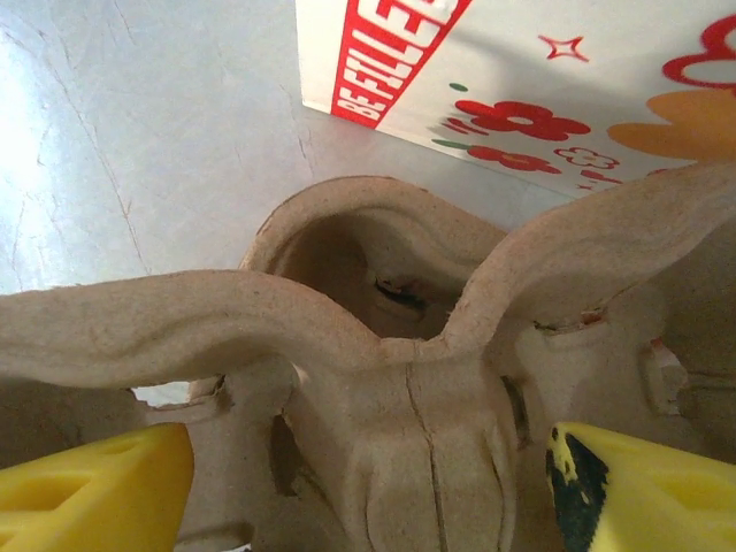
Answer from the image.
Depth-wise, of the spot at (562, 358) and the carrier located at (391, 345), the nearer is the carrier located at (391, 345).
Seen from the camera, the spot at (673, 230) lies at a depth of 3.6 in.
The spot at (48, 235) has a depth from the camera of 7.4 in.
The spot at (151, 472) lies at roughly 3.1 in from the camera.
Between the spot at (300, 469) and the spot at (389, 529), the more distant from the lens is the spot at (300, 469).
